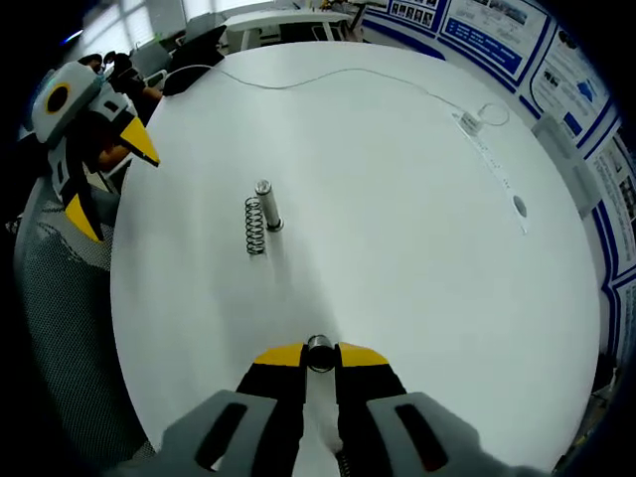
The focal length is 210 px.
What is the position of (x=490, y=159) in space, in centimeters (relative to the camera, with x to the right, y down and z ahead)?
(29.1, -15.0, 25.2)

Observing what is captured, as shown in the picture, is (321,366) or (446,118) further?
(446,118)

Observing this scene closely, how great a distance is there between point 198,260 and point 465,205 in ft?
0.97

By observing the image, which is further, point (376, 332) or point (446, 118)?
point (446, 118)

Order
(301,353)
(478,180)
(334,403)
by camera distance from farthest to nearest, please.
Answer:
(478,180) > (334,403) > (301,353)

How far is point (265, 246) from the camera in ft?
0.58

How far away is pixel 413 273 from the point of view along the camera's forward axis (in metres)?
0.17

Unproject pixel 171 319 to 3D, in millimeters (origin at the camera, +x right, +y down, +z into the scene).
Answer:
(-137, 67, 147)

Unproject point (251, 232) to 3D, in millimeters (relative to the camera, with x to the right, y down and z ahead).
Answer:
(-61, -12, 176)

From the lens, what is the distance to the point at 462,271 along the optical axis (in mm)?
178

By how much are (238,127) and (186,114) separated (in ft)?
0.46

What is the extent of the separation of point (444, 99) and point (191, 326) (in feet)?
1.85

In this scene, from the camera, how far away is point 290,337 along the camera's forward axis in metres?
0.15

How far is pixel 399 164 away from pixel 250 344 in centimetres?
23.9

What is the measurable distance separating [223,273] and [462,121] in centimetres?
42.7

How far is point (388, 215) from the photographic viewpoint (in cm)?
19.4

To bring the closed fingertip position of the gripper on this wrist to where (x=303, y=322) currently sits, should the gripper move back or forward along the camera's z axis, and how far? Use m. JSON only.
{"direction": "forward", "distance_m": 0.031}

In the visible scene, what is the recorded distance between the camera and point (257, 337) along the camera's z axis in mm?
149

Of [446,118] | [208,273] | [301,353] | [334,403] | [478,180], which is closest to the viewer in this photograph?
[301,353]

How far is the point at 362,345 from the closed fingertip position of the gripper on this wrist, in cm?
4.2

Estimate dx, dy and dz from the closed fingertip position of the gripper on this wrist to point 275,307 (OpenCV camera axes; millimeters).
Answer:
(-40, -13, 34)

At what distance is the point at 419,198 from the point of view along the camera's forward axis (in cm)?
20.5

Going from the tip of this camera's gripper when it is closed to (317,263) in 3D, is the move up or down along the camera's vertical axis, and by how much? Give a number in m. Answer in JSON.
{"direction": "up", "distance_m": 0.047}

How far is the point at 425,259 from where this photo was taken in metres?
0.18

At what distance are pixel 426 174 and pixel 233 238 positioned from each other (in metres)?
0.22

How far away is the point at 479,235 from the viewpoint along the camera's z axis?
0.20 meters
